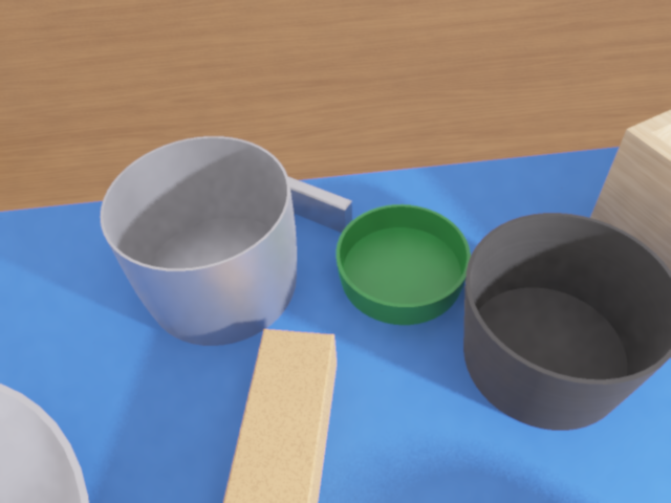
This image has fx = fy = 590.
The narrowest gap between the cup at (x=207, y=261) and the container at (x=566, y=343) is 8.0 centimeters.
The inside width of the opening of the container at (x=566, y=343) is 8.0 centimeters.
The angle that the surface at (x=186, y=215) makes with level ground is 85°.
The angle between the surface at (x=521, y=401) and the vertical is 6°.
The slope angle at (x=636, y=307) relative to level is 84°.
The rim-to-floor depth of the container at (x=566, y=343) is 4.7 centimeters.
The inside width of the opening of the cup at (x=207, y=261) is 8.2 centimeters.
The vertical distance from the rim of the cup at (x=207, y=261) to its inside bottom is 5.5 centimeters.
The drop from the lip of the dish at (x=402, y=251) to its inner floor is 1.5 centimeters.
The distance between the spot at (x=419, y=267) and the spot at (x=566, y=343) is 8.0 centimeters.
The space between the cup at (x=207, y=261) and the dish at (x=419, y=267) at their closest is 2.0 centimeters.
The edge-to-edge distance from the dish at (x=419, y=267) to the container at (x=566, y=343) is 0.8 centimeters.
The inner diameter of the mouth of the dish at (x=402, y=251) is 6.3 centimeters.
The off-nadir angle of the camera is 40°.
